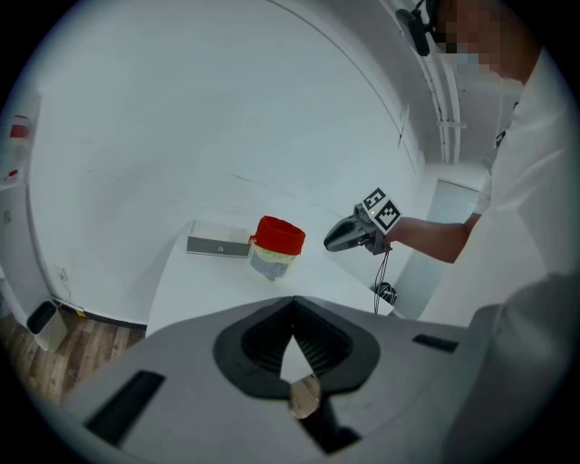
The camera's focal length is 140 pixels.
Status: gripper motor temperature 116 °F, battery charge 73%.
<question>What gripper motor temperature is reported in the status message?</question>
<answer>The reported gripper motor temperature is 116 °F.</answer>
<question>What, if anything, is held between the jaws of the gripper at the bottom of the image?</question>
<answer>The gripper at the bottom of the image does not appear to be holding anything.</answer>
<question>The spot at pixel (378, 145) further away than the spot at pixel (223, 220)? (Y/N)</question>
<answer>Y</answer>
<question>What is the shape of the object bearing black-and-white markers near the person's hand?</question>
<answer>The object bearing the markers is shaped like a cube.</answer>
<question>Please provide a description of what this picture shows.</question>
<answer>The picture shows a wide-angle view from a gripper of a white table bearing a red-topped container and a flat box, with a person at the right holding another gripper fitted with a black-and-white marker cube.</answer>
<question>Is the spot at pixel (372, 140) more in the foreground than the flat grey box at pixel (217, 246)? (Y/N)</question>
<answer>N</answer>
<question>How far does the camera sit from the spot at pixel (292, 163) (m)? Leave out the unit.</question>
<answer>0.63</answer>
